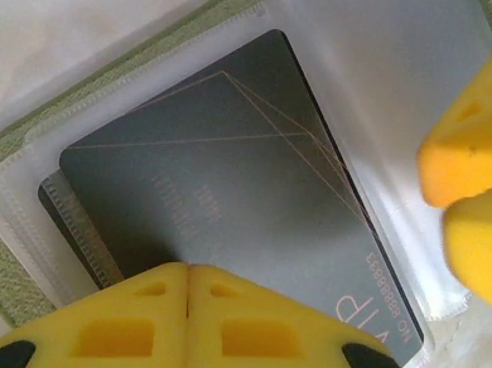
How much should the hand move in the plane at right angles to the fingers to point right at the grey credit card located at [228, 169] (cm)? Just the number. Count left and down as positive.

[-0.8, -1.6]

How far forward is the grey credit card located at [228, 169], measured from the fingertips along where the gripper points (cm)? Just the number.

1.7

